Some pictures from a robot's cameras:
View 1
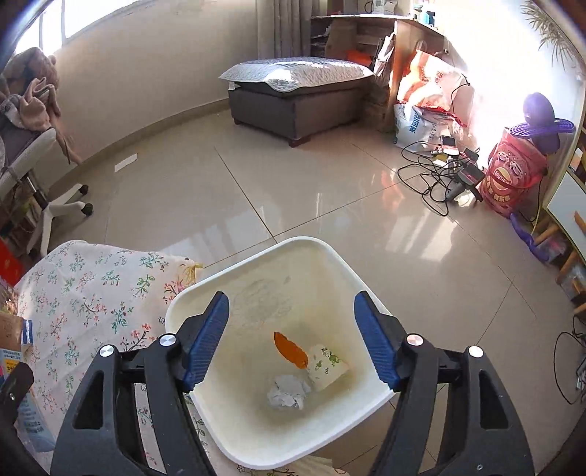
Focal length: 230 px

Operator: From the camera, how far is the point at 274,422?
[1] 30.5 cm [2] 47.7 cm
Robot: 1
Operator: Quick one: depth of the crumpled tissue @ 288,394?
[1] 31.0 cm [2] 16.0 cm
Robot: 1
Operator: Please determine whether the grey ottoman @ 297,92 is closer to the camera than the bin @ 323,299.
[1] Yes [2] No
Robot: 2
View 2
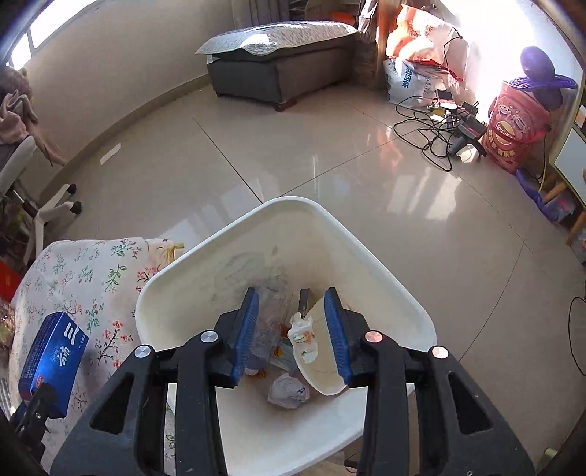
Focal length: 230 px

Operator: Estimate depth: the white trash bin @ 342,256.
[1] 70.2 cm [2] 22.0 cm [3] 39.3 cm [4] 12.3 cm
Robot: 2
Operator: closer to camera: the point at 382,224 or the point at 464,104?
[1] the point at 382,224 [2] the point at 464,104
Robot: 1
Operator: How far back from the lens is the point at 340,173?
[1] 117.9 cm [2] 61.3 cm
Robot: 2
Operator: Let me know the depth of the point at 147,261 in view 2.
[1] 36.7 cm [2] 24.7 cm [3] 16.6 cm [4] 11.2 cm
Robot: 2
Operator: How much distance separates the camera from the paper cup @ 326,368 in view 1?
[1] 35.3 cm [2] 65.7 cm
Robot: 1
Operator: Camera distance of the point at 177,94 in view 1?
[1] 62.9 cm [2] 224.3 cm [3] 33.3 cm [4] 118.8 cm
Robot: 4
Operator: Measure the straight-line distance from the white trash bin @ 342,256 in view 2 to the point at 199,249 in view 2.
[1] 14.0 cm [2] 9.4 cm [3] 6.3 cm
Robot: 1
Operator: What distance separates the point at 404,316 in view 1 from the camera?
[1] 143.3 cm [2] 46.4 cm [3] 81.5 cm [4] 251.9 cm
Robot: 2
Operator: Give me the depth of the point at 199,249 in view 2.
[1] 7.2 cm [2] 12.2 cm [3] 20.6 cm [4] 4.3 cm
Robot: 3
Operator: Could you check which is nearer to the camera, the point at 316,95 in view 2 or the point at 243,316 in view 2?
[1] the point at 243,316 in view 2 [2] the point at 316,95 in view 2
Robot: 1
